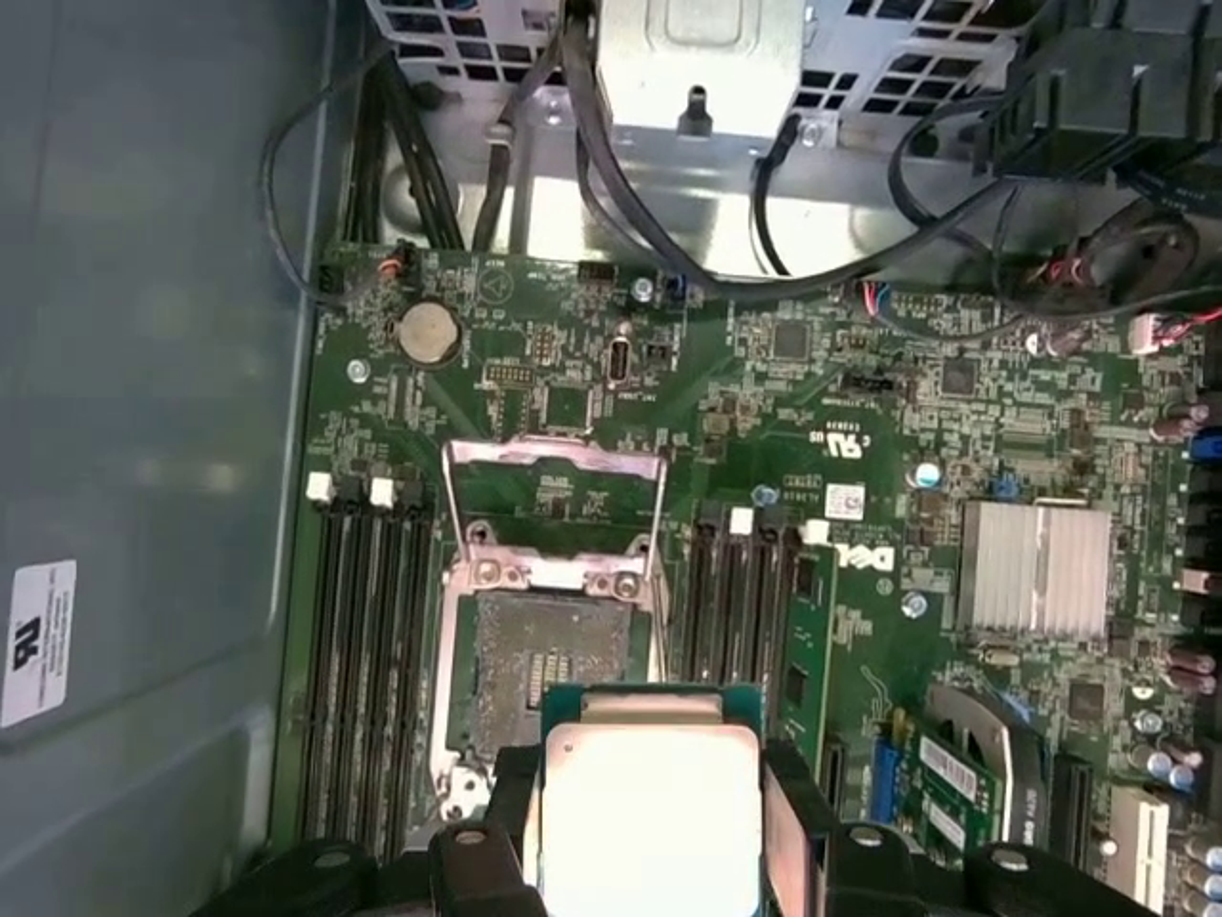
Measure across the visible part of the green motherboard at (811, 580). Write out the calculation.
Real size ~ 30.0 cm
Edge pixels: (295, 544), (1177, 607)
Size in the image = sqrt((1177 - 295)**2 + (607 - 544)**2) = 884 px
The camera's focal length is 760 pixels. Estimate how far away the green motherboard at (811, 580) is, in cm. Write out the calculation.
Distance = focal length * real size / size in the image = 760 * 30.0 / 884 = 25.8 cm
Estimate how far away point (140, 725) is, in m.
0.181
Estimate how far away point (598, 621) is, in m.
0.253
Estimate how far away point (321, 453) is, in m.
0.258
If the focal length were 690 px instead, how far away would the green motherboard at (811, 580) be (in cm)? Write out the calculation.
Distance = focal length * real size / size in the image = 690 * 30.0 / 884 = 23.4 cm
